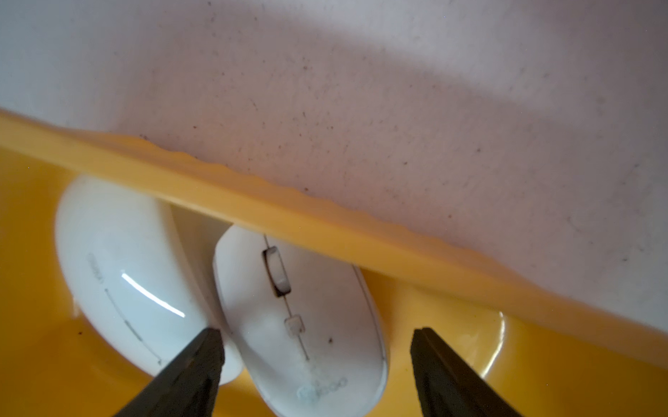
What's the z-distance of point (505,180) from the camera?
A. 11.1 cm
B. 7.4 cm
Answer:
A.
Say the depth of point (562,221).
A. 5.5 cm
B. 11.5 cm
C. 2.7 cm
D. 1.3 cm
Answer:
B.
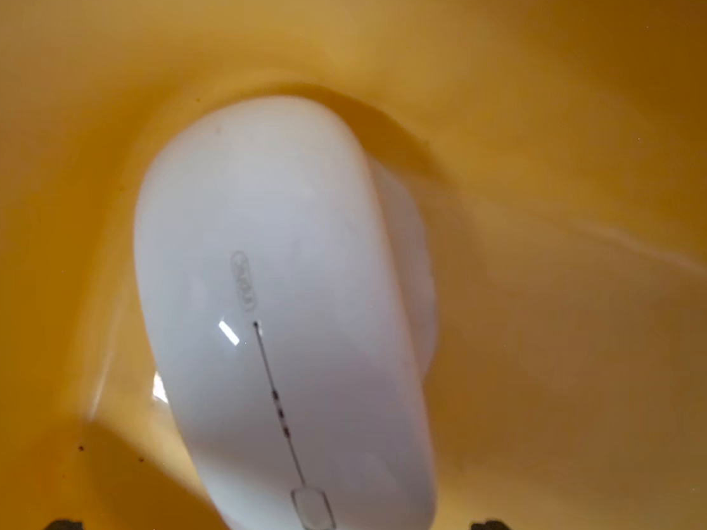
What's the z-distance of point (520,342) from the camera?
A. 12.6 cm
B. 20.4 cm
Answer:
A.
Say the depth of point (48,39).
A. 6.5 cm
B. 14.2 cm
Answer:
A.
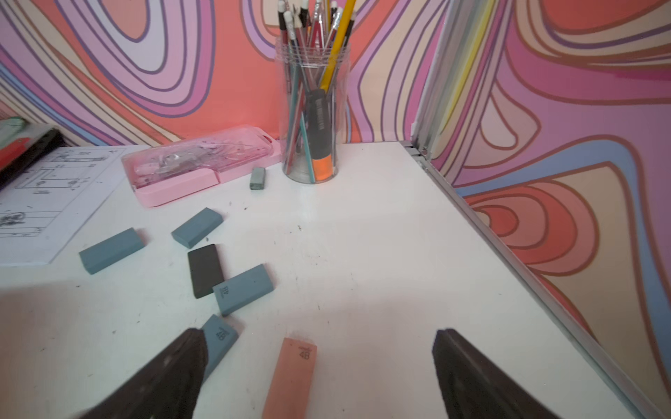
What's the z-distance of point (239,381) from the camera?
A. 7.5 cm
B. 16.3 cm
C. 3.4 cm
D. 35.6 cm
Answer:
B.
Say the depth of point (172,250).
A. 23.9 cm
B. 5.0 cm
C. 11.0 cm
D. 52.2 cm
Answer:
A.
